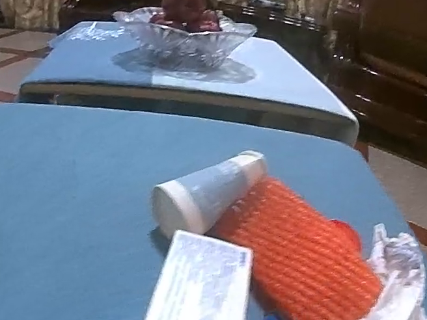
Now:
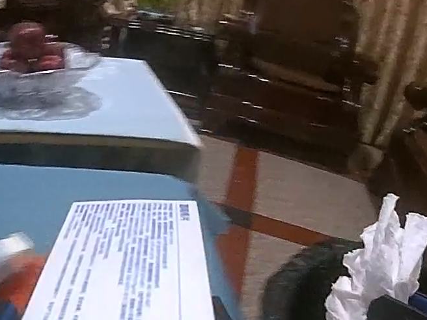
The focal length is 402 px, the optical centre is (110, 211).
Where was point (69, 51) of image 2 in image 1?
[221, 20]
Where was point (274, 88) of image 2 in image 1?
[384, 83]
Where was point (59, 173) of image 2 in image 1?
[243, 129]
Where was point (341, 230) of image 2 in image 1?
out of view
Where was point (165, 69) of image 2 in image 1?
hidden
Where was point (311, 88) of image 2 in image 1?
[419, 84]
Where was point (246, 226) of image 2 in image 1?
hidden
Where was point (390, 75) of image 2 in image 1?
out of view
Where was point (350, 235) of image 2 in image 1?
out of view
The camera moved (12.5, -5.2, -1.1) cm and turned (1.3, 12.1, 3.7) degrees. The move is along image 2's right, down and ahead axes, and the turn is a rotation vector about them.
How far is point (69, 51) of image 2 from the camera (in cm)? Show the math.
Same point in image 1: (221, 20)
Lens distortion: too large to triangulate
Estimated depth ≈ 78.1 cm
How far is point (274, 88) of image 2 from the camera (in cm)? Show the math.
Same point in image 1: (384, 83)
Lens distortion: too large to triangulate
Estimated depth ≈ 176.9 cm
